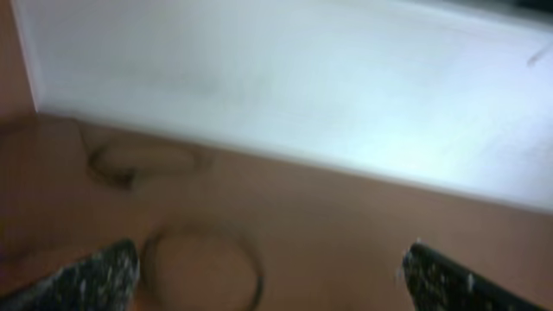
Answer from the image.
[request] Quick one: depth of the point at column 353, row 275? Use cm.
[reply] approximately 41 centimetres
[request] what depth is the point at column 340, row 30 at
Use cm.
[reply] approximately 55 centimetres
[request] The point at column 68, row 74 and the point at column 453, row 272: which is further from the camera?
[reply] the point at column 68, row 74
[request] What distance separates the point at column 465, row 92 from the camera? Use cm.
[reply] approximately 60 centimetres
